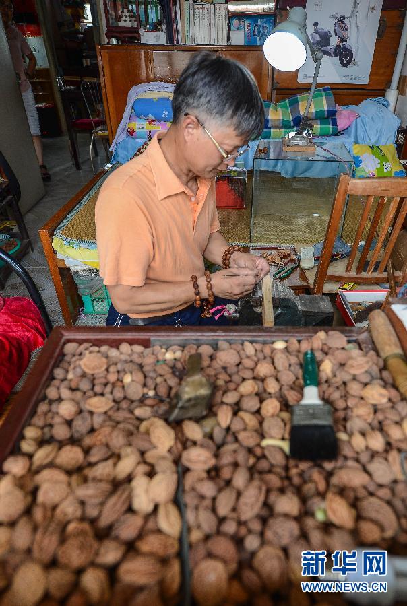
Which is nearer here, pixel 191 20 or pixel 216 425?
pixel 216 425

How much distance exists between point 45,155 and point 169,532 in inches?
281

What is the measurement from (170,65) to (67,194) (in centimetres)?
201

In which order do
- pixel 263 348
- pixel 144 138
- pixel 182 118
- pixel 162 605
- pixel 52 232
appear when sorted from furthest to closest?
pixel 144 138
pixel 52 232
pixel 182 118
pixel 263 348
pixel 162 605

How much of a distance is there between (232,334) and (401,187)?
4.39ft

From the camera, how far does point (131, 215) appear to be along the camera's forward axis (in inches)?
46.9

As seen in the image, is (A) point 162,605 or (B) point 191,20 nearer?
(A) point 162,605

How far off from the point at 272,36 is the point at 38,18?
6.25 m

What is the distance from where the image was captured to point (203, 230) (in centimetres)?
154

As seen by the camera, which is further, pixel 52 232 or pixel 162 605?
pixel 52 232

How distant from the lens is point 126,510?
0.61 m

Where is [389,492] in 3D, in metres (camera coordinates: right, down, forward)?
(0.30, 0.31, 0.62)

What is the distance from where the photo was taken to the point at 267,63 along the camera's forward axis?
158 inches

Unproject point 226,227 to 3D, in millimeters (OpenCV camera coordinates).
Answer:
(181, -603, 3074)

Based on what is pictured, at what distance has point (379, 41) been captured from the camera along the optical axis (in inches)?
167

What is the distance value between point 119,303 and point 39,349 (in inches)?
55.9

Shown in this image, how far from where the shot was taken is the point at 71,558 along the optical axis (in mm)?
542

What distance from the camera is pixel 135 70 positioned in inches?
160

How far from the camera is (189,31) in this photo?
4016mm

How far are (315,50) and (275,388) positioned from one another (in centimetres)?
278

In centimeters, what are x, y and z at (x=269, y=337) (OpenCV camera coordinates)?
(15, 8, 89)

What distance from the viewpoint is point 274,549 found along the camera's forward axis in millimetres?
560

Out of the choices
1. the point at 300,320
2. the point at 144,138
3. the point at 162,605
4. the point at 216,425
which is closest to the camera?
the point at 162,605
